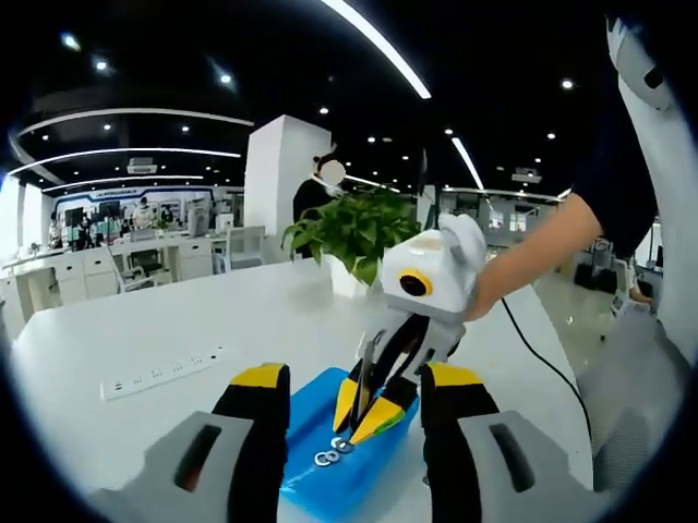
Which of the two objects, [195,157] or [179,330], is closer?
[179,330]

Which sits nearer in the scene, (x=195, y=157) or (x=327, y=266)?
(x=327, y=266)

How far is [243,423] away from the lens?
2.23 inches

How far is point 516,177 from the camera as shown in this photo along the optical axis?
4.343 m

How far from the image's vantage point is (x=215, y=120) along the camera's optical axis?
2870mm

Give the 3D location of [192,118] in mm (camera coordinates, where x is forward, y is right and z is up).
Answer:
(2597, -2728, 2437)

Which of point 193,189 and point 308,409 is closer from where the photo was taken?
point 308,409

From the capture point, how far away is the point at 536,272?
0.643 feet

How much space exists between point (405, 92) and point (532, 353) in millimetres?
3332

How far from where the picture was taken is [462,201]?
551.0 centimetres

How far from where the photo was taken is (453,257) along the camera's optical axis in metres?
0.156

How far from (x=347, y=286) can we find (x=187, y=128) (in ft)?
14.677

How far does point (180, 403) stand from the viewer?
7.84 inches

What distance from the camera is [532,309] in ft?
1.790

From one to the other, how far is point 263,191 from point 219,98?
1.668 m

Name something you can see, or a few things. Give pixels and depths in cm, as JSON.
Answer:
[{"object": "green potted plant", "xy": [356, 231], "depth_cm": 59.1}]

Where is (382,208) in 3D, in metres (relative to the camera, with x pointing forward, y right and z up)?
(0.648, 0.082, 0.154)

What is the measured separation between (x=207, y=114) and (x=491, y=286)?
4192mm
